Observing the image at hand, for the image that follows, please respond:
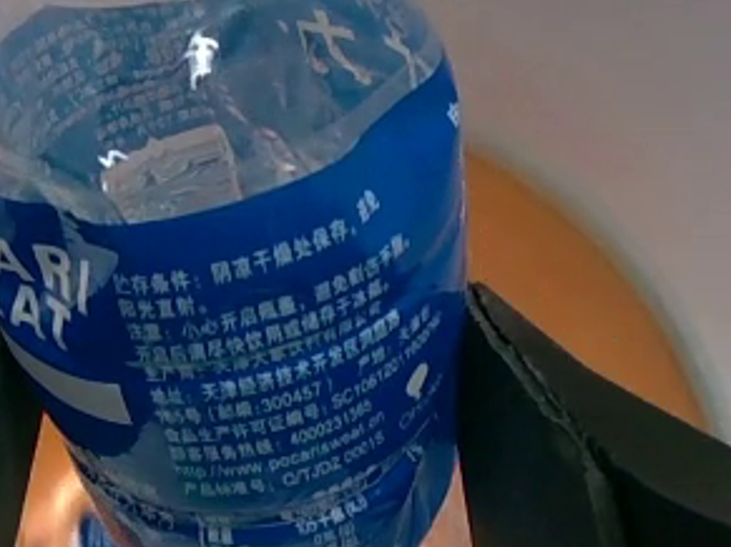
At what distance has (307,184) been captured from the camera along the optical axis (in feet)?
0.310

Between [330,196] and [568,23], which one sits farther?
[568,23]

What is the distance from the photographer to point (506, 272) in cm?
33.9

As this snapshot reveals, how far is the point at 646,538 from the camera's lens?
7.1cm

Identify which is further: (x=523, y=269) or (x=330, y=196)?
(x=523, y=269)

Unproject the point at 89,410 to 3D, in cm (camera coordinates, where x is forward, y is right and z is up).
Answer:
(10.9, -3.1, -1.5)

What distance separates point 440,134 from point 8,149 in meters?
0.045

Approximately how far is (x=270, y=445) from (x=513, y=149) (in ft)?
1.023

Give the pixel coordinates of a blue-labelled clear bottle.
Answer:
[219, 259]

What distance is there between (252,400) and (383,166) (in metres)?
0.029

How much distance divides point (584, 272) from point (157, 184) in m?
0.242

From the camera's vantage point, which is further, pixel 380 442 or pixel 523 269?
pixel 523 269

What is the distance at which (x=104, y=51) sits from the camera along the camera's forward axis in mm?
98

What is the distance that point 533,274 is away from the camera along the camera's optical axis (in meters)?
0.331

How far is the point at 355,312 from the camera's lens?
0.105m

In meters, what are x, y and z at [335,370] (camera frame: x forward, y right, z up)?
(0.107, -0.003, -0.010)

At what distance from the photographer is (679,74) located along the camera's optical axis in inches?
13.88

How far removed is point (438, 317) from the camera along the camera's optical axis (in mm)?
118
